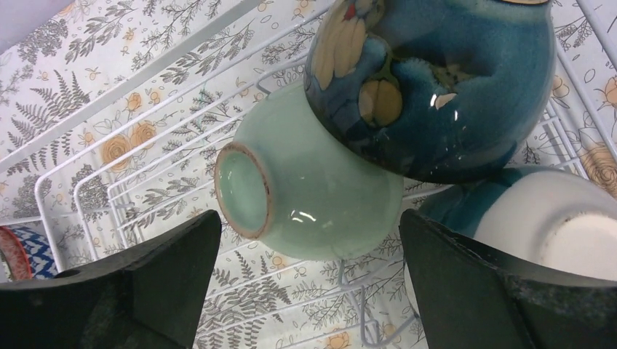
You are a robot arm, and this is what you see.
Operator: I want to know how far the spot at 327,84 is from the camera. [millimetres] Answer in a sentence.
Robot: Along the camera's viewing axis, the spot at 327,84 is 139 millimetres out.
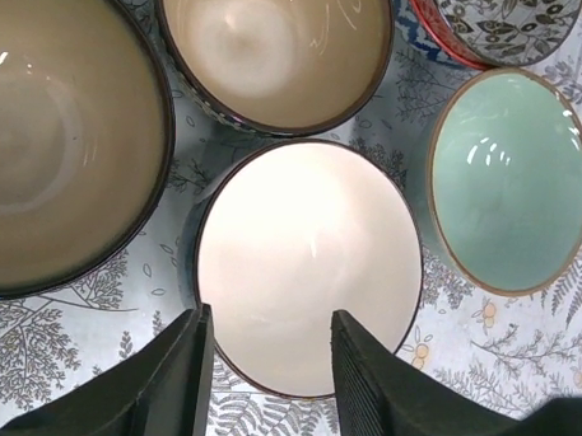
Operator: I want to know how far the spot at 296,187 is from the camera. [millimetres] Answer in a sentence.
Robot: Along the camera's viewing axis, the spot at 296,187 is 255 millimetres out.
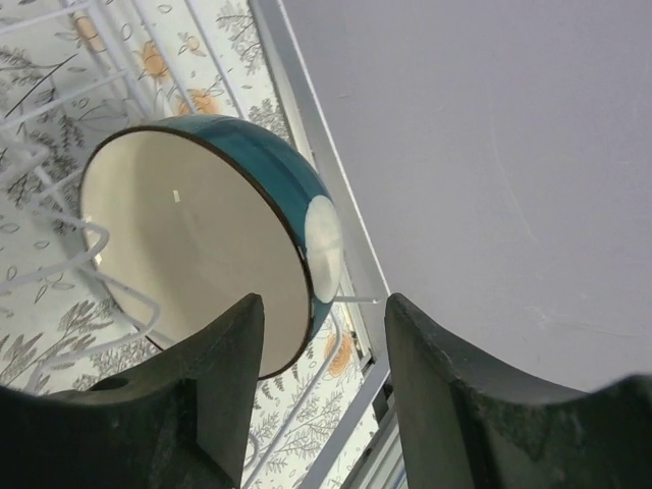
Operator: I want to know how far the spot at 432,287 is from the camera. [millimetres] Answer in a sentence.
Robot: Along the camera's viewing axis, the spot at 432,287 is 436 millimetres out.
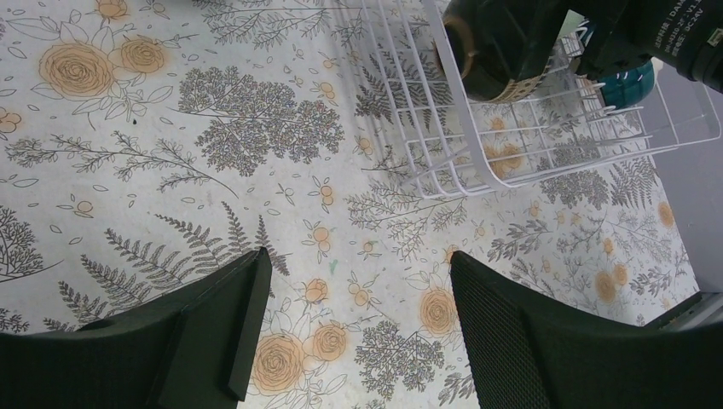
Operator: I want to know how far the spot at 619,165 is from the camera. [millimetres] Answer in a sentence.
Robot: Along the camera's viewing axis, the spot at 619,165 is 526 millimetres out.
